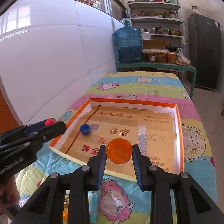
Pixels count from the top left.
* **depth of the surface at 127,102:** 13.3 in
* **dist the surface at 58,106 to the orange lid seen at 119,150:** 14.1 in
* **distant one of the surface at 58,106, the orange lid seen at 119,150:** the surface at 58,106
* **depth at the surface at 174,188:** 2.2 in
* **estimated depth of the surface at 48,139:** 4.6 in
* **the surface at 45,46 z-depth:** 10.9 in
